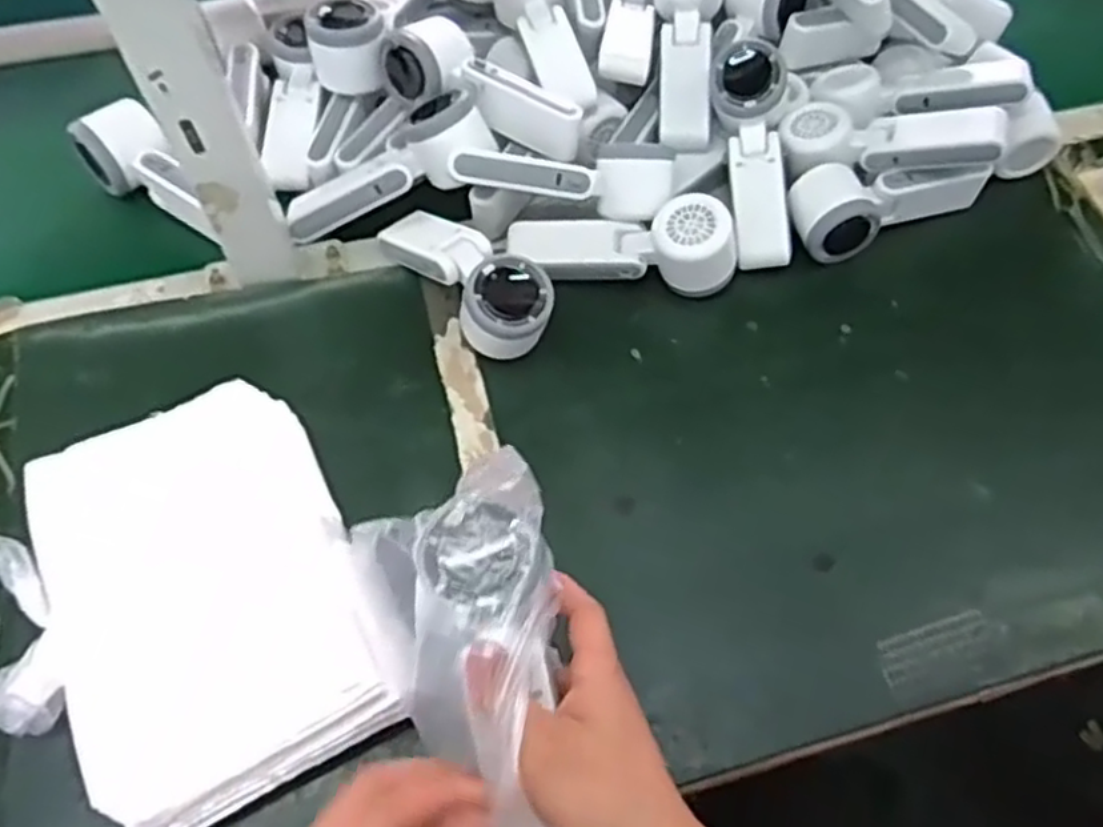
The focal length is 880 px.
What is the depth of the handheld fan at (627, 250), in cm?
63.9
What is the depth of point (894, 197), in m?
0.65
